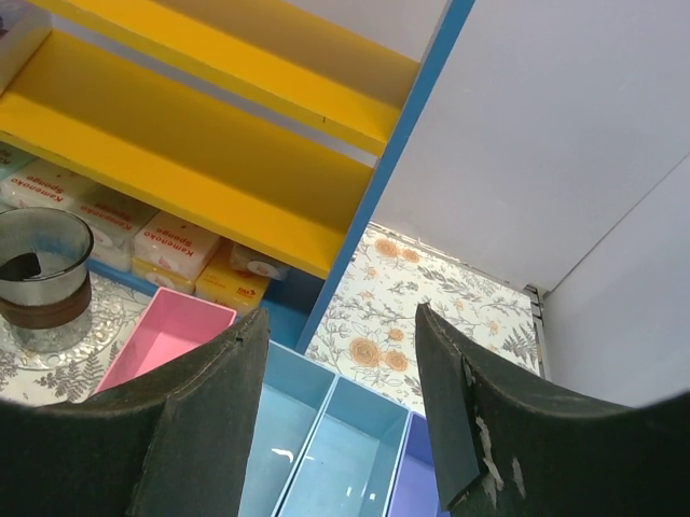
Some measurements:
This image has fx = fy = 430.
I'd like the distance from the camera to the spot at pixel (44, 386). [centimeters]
36.5 centimeters
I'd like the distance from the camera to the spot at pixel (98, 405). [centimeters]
6.6 centimeters
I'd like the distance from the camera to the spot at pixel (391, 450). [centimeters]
37.3 centimeters
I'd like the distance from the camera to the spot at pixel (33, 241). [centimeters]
36.3 centimeters
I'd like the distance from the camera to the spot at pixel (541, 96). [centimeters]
53.8 centimeters
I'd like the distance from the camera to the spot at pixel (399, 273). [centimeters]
62.7 centimeters
